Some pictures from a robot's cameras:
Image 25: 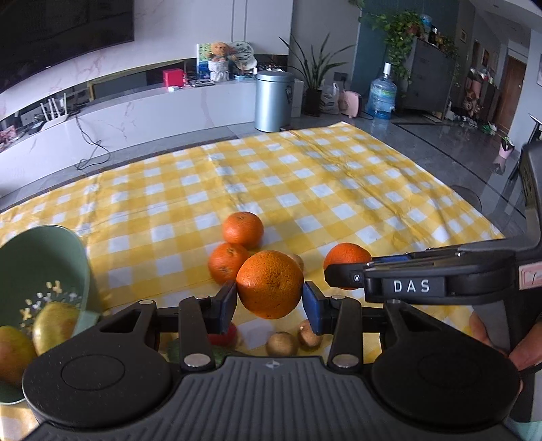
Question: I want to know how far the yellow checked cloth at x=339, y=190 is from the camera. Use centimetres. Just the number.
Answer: 40

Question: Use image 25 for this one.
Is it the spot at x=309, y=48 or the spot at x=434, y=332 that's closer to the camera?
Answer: spot at x=434, y=332

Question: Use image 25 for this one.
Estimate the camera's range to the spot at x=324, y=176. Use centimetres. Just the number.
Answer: 43

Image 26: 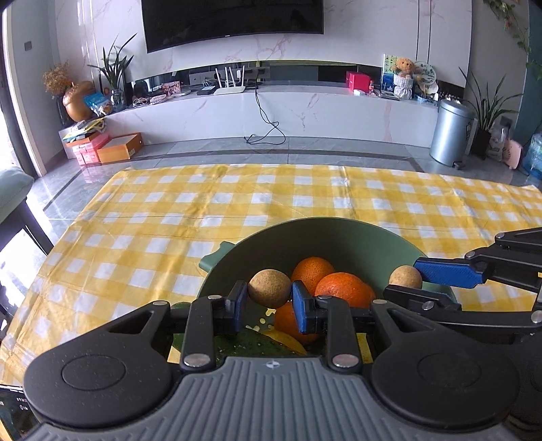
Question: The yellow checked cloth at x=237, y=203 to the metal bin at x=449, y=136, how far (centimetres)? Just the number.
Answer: 149

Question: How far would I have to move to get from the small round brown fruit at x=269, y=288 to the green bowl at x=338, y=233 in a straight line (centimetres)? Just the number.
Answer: 11

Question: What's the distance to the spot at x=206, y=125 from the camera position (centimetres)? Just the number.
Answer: 154

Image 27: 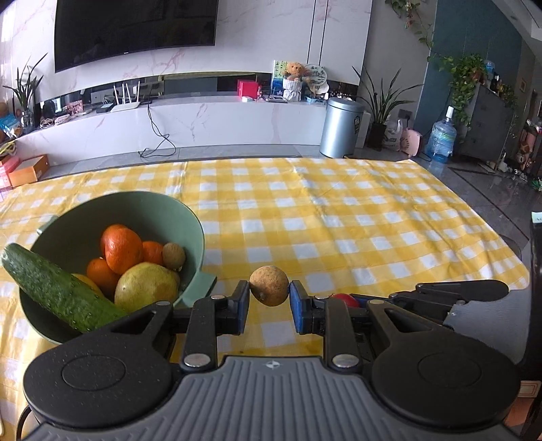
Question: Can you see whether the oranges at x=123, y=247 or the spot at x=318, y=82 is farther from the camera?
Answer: spot at x=318, y=82

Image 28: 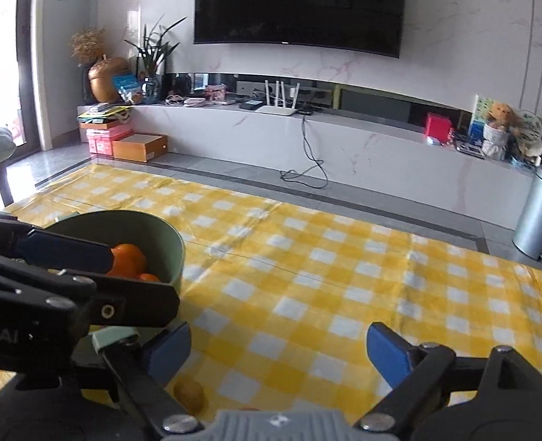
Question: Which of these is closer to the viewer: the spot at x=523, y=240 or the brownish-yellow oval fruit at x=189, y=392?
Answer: brownish-yellow oval fruit at x=189, y=392

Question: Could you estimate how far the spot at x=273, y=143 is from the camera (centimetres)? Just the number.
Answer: 176

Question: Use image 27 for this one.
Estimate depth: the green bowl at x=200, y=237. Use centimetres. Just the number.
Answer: 22

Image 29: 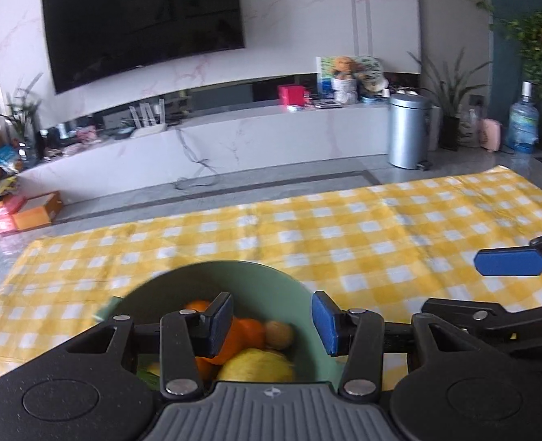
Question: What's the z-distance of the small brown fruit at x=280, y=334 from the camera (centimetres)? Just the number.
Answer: 26

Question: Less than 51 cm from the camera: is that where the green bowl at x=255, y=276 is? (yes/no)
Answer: Yes

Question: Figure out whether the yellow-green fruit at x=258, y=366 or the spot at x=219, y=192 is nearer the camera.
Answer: yellow-green fruit at x=258, y=366

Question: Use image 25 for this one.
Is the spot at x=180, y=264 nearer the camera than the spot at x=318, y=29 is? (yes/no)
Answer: Yes

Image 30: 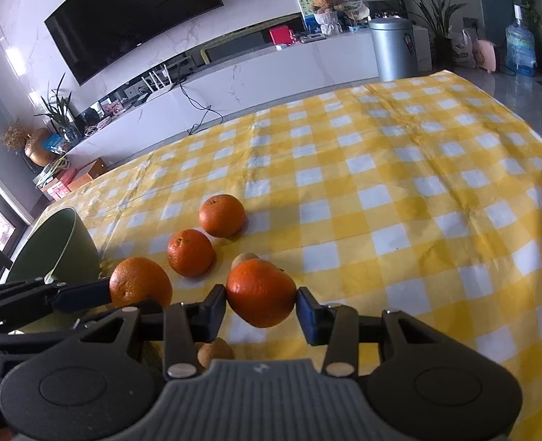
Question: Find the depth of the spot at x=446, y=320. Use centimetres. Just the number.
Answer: 15

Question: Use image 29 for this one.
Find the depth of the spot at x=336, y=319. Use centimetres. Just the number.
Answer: 11

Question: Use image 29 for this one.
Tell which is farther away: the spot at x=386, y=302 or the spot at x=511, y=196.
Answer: spot at x=511, y=196

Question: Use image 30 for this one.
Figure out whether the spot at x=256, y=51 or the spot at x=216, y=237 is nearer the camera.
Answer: spot at x=216, y=237

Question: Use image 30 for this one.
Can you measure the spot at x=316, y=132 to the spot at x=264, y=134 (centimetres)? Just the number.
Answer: 8

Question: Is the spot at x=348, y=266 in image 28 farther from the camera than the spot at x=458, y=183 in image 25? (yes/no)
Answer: No

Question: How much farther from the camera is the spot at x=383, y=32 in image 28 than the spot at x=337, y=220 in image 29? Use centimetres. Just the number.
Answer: 95

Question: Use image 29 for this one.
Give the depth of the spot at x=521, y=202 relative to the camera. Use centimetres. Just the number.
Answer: 46

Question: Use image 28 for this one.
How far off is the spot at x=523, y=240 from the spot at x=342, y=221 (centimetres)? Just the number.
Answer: 126

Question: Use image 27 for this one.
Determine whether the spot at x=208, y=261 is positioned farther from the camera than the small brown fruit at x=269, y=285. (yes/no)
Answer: Yes

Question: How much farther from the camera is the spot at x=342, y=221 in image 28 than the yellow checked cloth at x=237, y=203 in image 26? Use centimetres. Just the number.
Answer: 14

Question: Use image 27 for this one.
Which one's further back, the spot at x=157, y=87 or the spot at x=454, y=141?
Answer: spot at x=454, y=141

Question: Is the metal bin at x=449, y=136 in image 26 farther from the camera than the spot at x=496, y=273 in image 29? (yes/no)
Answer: Yes

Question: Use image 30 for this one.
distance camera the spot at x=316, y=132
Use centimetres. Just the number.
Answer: 37

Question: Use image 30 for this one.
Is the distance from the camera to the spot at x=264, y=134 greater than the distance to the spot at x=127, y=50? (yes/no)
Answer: No

